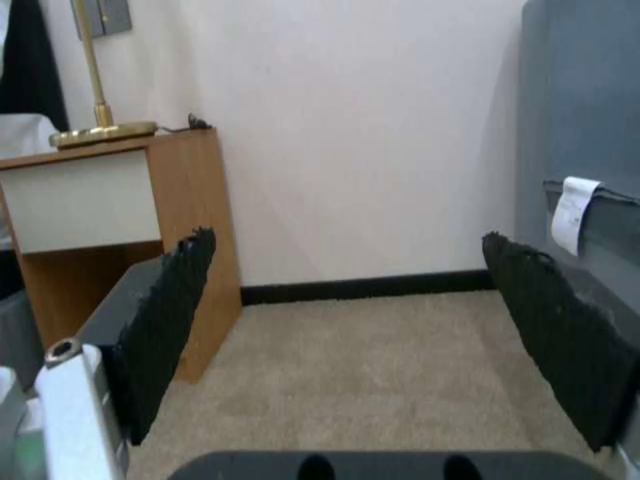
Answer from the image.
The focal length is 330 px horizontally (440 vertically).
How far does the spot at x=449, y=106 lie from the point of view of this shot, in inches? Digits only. 34.3
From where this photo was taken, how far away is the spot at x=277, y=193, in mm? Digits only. 993
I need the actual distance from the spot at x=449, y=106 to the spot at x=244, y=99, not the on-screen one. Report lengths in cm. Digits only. 57.6
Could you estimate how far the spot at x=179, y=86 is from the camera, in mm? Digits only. 972
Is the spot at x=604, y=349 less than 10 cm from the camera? Yes
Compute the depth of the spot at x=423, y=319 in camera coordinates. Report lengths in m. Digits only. 0.881
